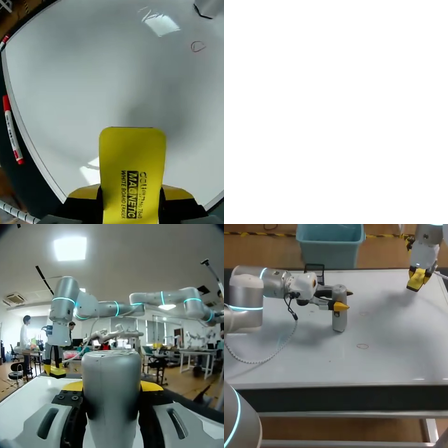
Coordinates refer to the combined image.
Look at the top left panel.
- distance camera to point column 207, row 30: 18.7 cm.
- depth at point column 171, row 120: 17.9 cm.
- point column 28, row 182 camera range: 20.1 cm.
